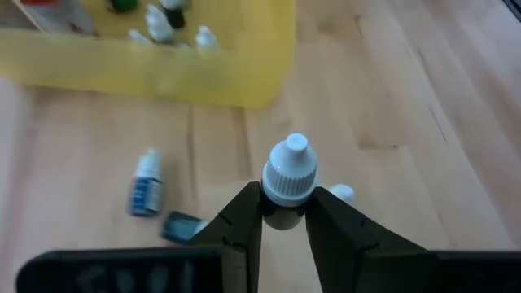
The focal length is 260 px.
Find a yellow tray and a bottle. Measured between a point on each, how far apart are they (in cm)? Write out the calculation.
Yellow tray: pixel (229, 76), depth ~ 18.7 cm
Bottle: pixel (147, 184), depth ~ 17.5 cm
Offset in the image plane ~ 9.2 cm
Depth offset = 18.7 - 17.5 = 1.2 cm
Straight-line distance = sqrt(offset in the image plane**2 + depth offset**2) = sqrt(9.2**2 + 1.2**2) = 9.3 cm
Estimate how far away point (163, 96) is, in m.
0.225
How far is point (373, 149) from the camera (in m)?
0.215
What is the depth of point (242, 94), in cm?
20.9
